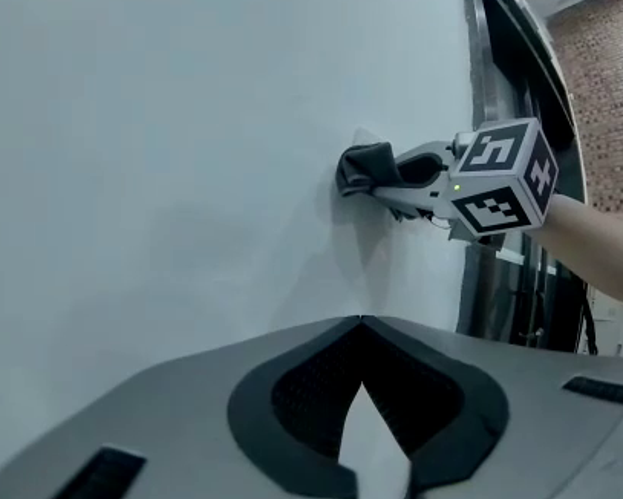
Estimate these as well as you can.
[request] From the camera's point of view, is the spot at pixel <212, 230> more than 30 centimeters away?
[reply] No.
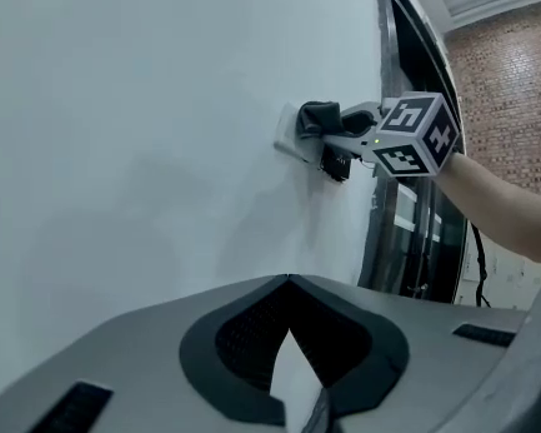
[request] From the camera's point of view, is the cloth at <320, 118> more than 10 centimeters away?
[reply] Yes.
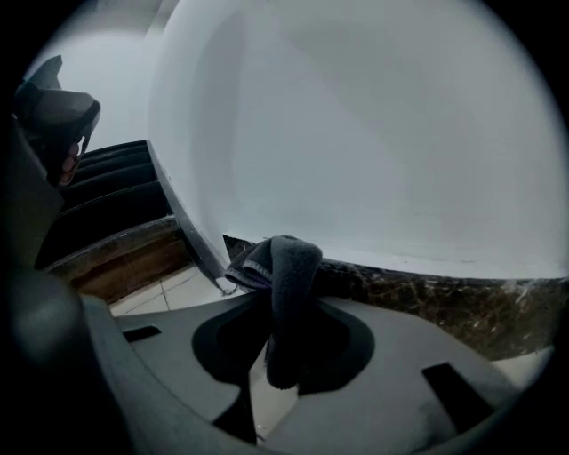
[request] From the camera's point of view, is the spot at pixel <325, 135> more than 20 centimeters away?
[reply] No.
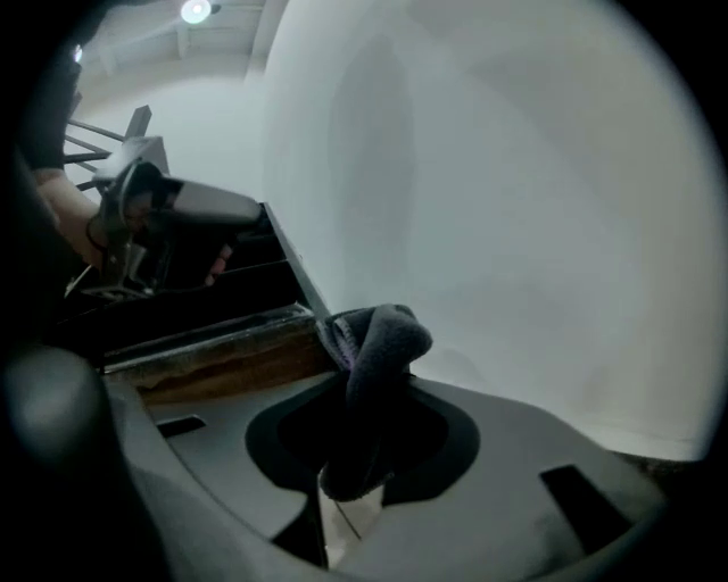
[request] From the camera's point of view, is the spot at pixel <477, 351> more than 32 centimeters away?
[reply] No.
